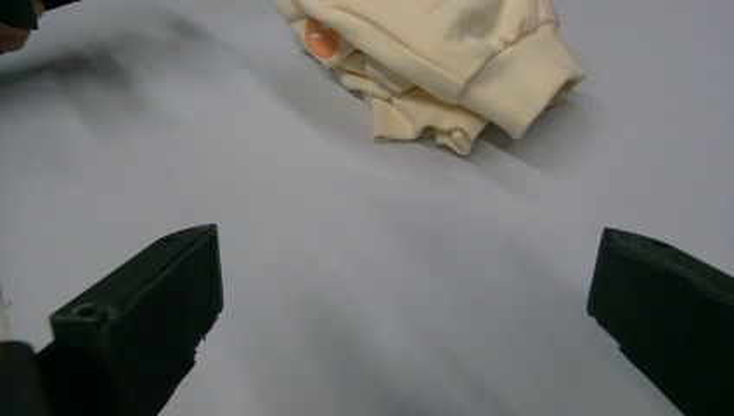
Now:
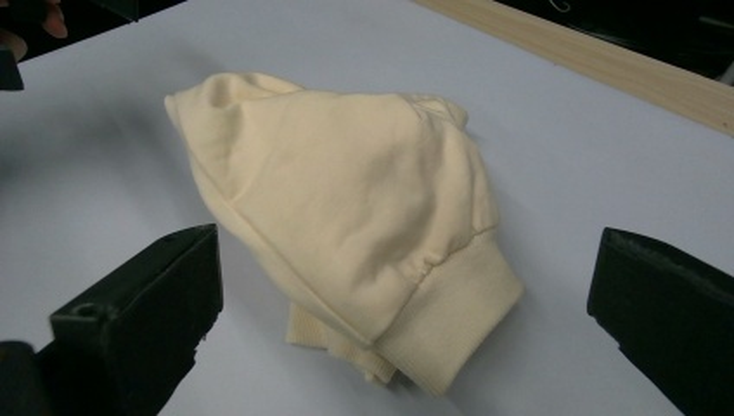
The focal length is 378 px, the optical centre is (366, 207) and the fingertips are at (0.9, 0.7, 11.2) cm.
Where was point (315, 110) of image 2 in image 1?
out of view
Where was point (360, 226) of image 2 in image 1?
[447, 1]
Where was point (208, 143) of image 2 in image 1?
out of view
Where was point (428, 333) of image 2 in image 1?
[510, 84]
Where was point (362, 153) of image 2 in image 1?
out of view
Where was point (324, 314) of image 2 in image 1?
[421, 66]
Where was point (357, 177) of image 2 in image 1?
out of view
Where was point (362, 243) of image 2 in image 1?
[450, 10]
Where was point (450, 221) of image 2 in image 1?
[520, 7]
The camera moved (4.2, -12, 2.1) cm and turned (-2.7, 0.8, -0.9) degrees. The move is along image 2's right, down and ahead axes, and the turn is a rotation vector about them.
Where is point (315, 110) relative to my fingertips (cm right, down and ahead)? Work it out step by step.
Match in image 1: out of view, so can't triangulate
Estimated depth ≈ 18.4 cm
Right of the camera = (x - centre x) * depth / focal length = (315 - 366) * 18.4 / 378 = -2.5 cm
Down from the camera = (y - centre y) * depth / focal length = (110 - 207) * 18.4 / 378 = -4.7 cm
Offset = (right, down, depth) - fingertips = (-2.5, -4.7, 18.4) - (0.9, 0.7, 11.2) = (-3.4, -5.4, 7.2) cm
Between the fingers? no
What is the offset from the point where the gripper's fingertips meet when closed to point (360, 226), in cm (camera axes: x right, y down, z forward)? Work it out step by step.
Match in image 1: (447, 1)
Lens distortion: small
Without the rotation = (447, 1) rotated by (2.7, -0.8, 0.9) degrees = (447, -21)
Disparity in y = -21 - 226 = -247 px
Pixels from centre = -21 - 207 = -228 px
Depth = (focal length * move down - pixels from centre * move ahead) / disparity = (378 * (-12) - (-228) * 2.1) / (-247) = (-4536 - (-478.8)) / (-247) = -4057.2 / (-247) = 16.4 cm
Right of the camera = (x - centre x) * depth / focal length = (360 - 366) * 16.4 / 378 = -0.3 cm
Down from the camera = (y - centre y) * depth / focal length = (226 - 207) * 16.4 / 378 = 0.8 cm
Offset = (right, down, depth) - fingertips = (-0.3, 0.8, 16.4) - (0.9, 0.7, 11.2) = (-1.2, 0.1, 5.2) cm
Between the fingers? no
